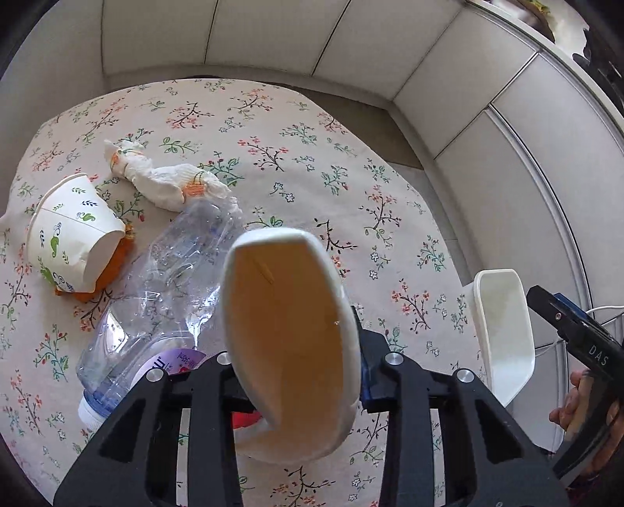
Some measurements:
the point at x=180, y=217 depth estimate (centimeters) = 17.2
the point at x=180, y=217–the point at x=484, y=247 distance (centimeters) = 78.9
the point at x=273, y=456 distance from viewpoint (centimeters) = 7.4
